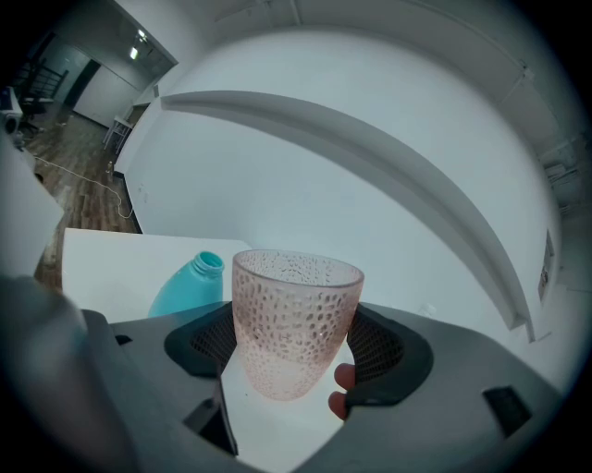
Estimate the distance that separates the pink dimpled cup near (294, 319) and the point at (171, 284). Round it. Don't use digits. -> five inches
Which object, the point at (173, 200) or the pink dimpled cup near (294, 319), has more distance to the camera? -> the point at (173, 200)
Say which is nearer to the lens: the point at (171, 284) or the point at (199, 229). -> the point at (171, 284)
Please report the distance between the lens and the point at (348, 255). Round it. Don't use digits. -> twenty-three inches
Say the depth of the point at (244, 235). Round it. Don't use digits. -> twenty-seven inches
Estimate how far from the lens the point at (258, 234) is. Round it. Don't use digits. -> twenty-six inches
